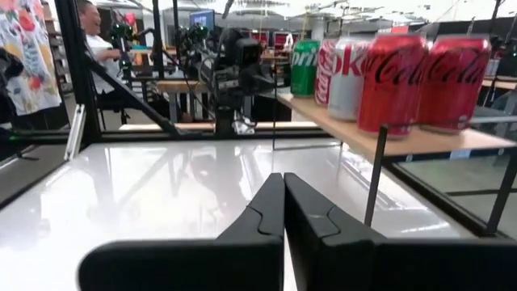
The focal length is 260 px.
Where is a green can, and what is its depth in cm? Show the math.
Position in the image: (304, 61)
Edges: (301, 96), (307, 40)
Span in pixels = sqrt((307 - 301)^2 + (96 - 40)^2) = 56 px
Actual span ≈ 11.7 cm
Depth = focal length * actual span / span in pixels = 260 * 11.7 / 56 = 54.3 cm
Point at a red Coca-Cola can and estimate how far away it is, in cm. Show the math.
Position in the image: (458, 59)
Edges: (440, 131), (464, 35)
Span in pixels = sqrt((464 - 440)^2 + (131 - 35)^2) = 99 px
Actual span ≈ 11.8 cm
Depth = focal length * actual span / span in pixels = 260 * 11.8 / 99 = 31.0 cm
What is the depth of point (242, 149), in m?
0.702
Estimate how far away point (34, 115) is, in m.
2.935
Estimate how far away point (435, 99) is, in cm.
34.2
